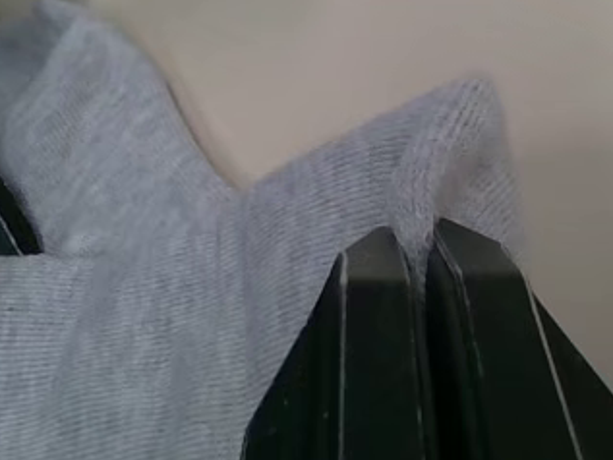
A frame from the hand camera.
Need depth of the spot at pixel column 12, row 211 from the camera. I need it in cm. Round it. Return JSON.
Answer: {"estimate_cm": 19}
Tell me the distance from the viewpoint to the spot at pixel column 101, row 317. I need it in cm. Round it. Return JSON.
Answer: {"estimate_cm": 16}
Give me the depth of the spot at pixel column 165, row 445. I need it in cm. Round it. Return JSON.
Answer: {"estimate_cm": 13}
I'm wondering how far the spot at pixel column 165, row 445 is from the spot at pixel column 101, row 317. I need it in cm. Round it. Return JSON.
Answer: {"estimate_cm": 4}
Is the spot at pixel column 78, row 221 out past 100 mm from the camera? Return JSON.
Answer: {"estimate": true}
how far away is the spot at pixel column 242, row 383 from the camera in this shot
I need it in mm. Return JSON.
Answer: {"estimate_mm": 124}
